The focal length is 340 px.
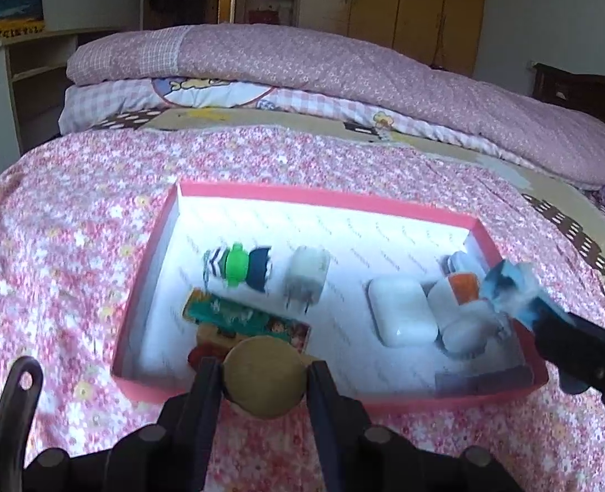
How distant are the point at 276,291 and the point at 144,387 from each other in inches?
4.47

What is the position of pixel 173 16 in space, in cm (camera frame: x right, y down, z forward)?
(-106.4, -212.1, 241.0)

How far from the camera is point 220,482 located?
0.140 metres

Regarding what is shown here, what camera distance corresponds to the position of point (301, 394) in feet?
0.357

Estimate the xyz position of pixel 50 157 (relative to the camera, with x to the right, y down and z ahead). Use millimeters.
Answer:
(-336, -134, 362)

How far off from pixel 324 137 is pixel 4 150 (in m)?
1.239

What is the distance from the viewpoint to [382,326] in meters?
0.217

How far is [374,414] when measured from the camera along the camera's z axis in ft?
0.577

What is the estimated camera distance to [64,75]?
3.658ft

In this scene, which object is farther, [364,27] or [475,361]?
[364,27]

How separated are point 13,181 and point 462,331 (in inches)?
18.57

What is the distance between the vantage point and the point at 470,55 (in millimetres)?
2464

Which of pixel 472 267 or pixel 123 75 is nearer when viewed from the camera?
pixel 472 267

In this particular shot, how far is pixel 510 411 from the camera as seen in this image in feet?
0.637

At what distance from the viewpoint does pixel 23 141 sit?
36.81 inches

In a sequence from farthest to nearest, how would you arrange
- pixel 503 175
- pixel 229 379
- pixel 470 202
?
pixel 503 175 → pixel 470 202 → pixel 229 379

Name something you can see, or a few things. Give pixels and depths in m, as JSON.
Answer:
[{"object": "tan disc", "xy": [264, 383], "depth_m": 0.108}]

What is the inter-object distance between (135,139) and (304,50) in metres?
0.470
